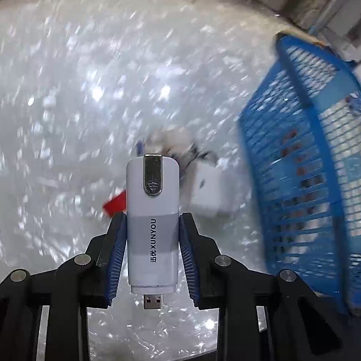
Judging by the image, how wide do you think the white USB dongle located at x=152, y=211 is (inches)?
1.1 in
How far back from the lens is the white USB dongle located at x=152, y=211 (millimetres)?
114 mm
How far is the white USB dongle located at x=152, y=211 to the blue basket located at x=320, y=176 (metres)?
0.150 m
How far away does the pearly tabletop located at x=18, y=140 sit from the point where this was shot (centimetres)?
23.1 cm
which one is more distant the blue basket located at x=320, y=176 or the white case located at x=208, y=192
the white case
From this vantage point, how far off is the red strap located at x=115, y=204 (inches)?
8.6 in
